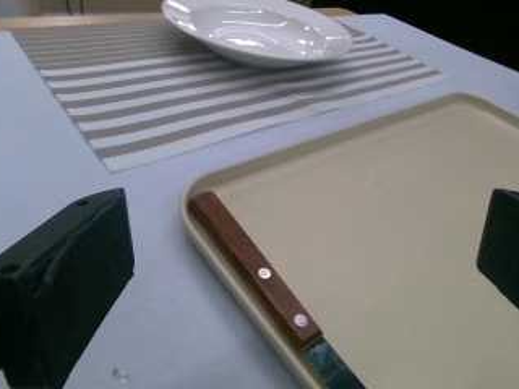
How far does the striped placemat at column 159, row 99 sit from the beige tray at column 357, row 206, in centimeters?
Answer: About 18.4 cm apart.
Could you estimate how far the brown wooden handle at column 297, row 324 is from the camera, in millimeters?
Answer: About 150 mm.
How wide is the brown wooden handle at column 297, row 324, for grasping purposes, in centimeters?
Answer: I'd say 1.4 cm.
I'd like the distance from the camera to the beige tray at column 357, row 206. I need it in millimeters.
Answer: The beige tray at column 357, row 206 sits about 236 mm away.
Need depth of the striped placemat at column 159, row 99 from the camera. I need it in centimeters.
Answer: It's about 29.4 cm away.
